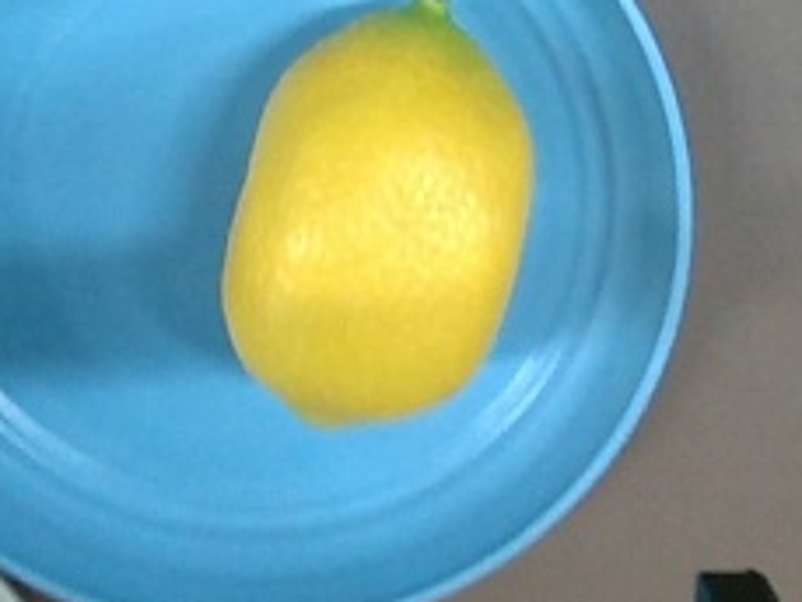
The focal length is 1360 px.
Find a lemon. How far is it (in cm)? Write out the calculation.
Location: (383, 215)
Endpoints: (324, 423), (444, 3)
Size in pixels = sqrt((444 - 324)^2 + (423 - 3)^2) = 437 px
True size: about 9.0 cm
Depth = focal length * true size / size in pixels = 1360 * 9.0 / 437 = 28.0 cm
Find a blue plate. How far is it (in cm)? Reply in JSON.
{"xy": [29, 166], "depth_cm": 31.4}
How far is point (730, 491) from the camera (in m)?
0.337
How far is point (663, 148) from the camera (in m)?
0.295
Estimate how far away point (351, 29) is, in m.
0.280
